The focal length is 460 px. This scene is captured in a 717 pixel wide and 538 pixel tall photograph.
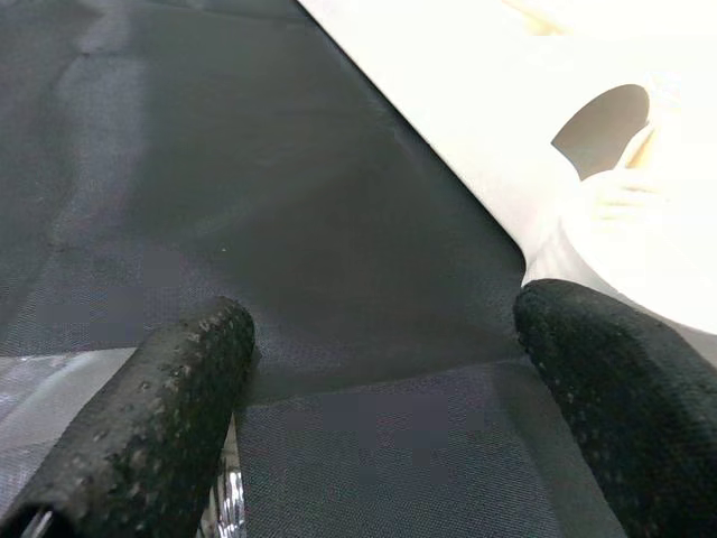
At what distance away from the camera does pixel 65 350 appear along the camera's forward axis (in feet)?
0.333

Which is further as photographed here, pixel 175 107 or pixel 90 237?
pixel 175 107

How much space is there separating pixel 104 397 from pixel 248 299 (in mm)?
61

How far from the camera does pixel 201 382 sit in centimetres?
7.3

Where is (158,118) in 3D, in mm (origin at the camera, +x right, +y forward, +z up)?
(-81, 176, 59)

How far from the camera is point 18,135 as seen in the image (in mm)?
157

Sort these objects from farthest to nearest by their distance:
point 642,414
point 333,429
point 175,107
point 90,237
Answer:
1. point 175,107
2. point 90,237
3. point 333,429
4. point 642,414

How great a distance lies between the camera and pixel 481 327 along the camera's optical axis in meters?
0.125

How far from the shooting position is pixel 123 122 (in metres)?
0.170

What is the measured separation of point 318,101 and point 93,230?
0.111 meters

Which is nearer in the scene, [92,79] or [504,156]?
[504,156]

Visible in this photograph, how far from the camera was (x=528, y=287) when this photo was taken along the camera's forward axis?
98 millimetres

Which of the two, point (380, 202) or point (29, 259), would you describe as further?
point (380, 202)

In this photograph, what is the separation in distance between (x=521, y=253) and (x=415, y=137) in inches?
2.78

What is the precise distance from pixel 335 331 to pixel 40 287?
76mm

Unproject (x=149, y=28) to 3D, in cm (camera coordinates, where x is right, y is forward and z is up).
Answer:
(-10.9, 22.7, 12.1)

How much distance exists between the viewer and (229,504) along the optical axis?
0.280ft

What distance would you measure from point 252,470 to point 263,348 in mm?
30

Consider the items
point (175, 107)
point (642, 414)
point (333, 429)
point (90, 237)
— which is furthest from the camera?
point (175, 107)

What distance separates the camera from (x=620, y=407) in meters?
0.069

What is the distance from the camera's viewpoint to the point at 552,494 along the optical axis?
0.313 ft

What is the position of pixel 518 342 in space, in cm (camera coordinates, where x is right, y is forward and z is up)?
(4.2, 12.3, -2.0)

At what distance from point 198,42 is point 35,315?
6.74 inches
